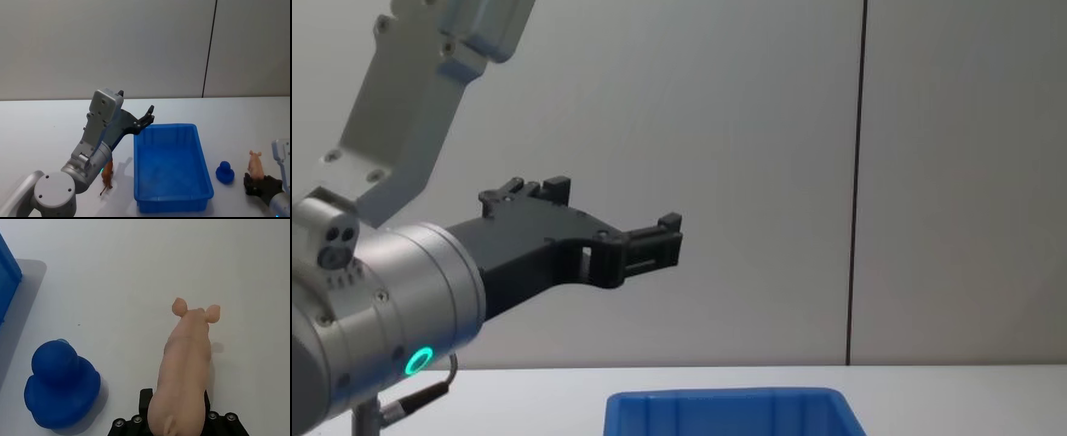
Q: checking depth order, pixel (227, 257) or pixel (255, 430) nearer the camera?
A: pixel (255, 430)
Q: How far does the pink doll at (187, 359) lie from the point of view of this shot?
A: 0.150 metres
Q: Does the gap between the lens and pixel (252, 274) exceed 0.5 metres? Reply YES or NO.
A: NO
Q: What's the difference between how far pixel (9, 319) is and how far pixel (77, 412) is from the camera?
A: 0.071 metres
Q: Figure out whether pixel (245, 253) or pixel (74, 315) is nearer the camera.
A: pixel (74, 315)
